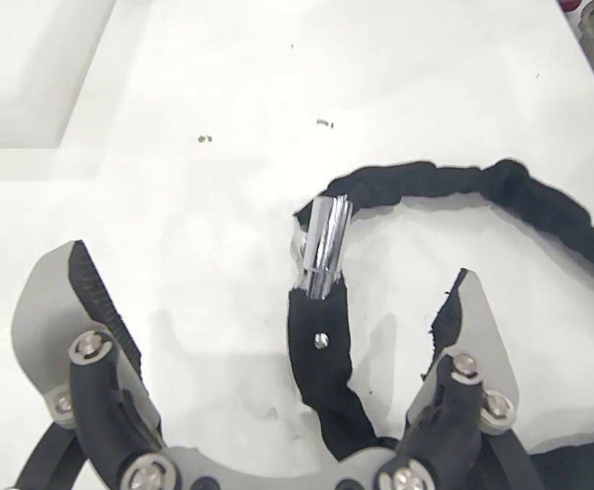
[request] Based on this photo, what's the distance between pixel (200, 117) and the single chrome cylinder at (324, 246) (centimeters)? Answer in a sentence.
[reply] A straight line from pixel (200, 117) to the single chrome cylinder at (324, 246) would be 13.8 centimeters long.
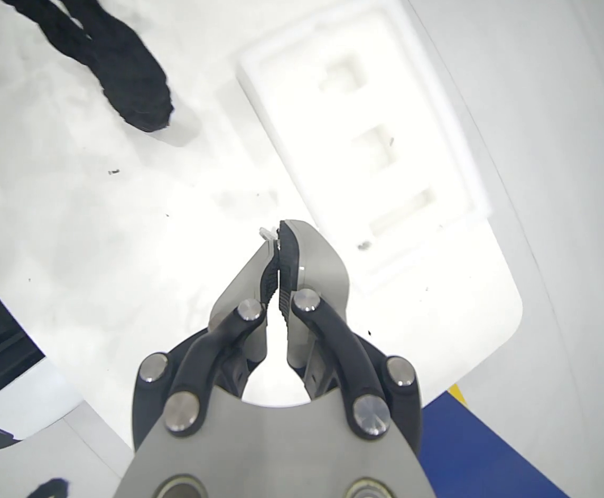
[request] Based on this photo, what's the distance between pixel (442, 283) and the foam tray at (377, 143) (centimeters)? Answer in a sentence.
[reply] A straight line from pixel (442, 283) to the foam tray at (377, 143) would be 22.9 centimeters long.
